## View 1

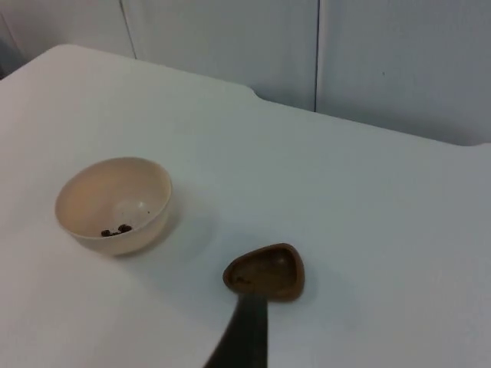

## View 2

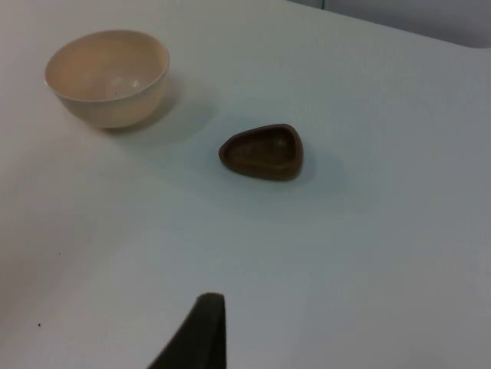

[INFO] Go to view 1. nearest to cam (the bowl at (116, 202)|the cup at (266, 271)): The cup.
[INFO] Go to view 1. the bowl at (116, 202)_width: 141 mm.
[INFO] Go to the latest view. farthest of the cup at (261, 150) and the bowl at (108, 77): The bowl.
